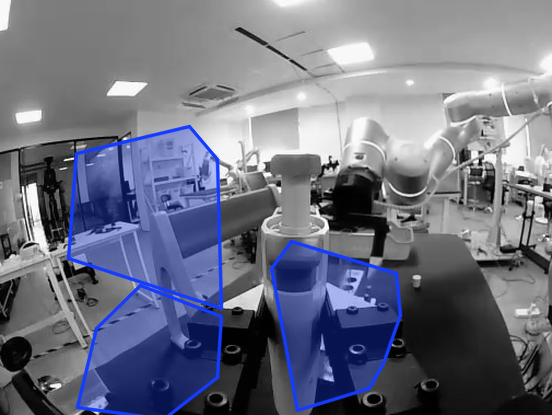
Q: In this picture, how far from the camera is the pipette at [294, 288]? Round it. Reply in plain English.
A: The pipette at [294, 288] appears at a camera distance of 8 centimeters.
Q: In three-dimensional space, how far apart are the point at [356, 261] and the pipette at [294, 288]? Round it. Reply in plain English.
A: The 3D distance between the point at [356, 261] and the pipette at [294, 288] comes to 67 centimeters.
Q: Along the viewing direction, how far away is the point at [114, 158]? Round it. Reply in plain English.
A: From the lens, the point at [114, 158] is about 471 centimeters away.
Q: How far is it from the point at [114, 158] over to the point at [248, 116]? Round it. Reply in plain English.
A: Taking depth into account, the point at [114, 158] and the point at [248, 116] are 374 centimeters apart.
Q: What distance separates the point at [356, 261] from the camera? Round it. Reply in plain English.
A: From the viewpoint of this photo, the point at [356, 261] is 69 centimeters away.
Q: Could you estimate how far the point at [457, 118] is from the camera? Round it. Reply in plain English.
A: From the lens, the point at [457, 118] is about 54 centimeters away.
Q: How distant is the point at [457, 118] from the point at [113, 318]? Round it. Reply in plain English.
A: The actual distance between the point at [113, 318] and the point at [457, 118] is close to 258 centimeters.
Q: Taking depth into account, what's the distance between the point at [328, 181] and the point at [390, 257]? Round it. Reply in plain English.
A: In the real scene, the point at [328, 181] and the point at [390, 257] are separated by 358 centimeters, point to point.
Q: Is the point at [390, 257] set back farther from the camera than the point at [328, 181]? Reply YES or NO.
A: NO
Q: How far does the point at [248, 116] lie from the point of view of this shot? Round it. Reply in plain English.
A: In camera coordinates, the point at [248, 116] has a depth of 594 centimeters.
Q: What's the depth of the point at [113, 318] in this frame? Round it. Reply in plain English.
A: The distance between the lens and the point at [113, 318] is 150 centimeters.
